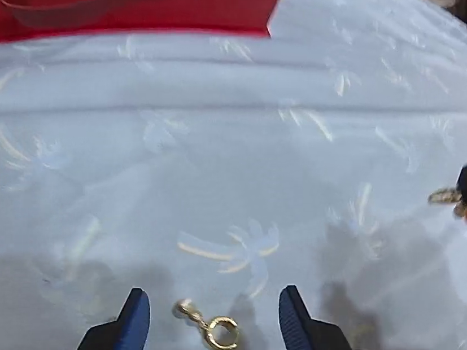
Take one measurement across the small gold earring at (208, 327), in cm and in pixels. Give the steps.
True size ~ 3.0 cm
Endpoints: (174, 313), (238, 341)
Size in the image = sqrt((238 - 174)**2 + (341 - 313)**2) = 70 px
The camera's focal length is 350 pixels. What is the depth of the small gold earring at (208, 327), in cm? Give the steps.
Depth = focal length * true size / size in the image = 350 * 3.0 / 70 = 15.0 cm
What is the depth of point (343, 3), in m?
0.385
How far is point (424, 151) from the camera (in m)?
0.251
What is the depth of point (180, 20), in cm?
26.6
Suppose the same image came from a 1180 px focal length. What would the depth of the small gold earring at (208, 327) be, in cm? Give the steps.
Depth = focal length * true size / size in the image = 1180 * 3.0 / 70 = 50.6 cm
